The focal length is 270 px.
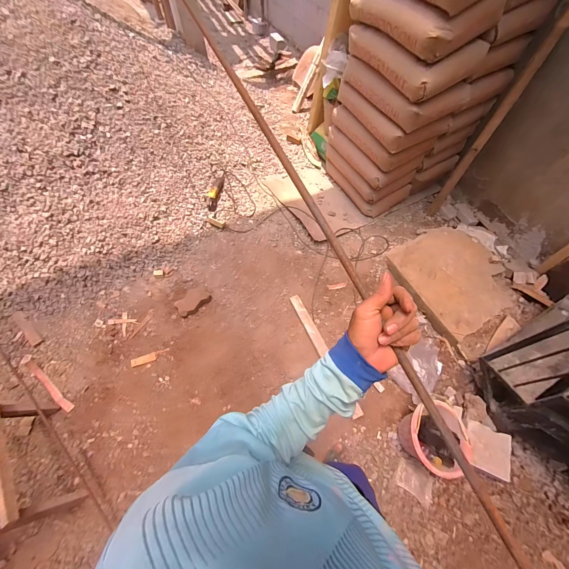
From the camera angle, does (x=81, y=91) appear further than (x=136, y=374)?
Yes

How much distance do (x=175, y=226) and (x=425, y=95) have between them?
171.8cm

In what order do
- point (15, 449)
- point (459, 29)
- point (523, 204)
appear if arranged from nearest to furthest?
point (459, 29)
point (15, 449)
point (523, 204)

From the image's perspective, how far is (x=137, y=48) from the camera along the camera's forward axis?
6.686ft

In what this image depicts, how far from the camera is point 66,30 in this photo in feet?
5.727

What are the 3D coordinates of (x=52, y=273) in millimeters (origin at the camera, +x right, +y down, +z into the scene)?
(-1512, -69, 1748)

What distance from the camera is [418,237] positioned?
1.851 meters

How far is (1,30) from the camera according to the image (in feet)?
5.414

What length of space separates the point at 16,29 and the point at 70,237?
1.296 meters

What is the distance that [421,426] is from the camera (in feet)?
3.860

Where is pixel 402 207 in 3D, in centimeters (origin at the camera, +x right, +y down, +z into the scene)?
(94.4, -62.0, 215.2)

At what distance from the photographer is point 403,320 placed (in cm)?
32.9

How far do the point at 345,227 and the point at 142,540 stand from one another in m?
2.003

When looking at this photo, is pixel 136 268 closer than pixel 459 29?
No

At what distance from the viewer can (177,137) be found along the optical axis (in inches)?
79.81

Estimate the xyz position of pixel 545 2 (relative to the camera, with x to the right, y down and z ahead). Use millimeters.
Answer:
(1155, -1245, 1183)

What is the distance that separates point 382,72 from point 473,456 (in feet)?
6.182

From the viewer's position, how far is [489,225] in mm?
1984

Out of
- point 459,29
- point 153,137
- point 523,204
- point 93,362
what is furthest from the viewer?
point 153,137

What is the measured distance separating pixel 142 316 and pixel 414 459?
169.5 centimetres

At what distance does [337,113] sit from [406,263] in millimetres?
1154

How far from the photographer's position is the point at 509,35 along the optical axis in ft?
4.036

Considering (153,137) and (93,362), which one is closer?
(93,362)
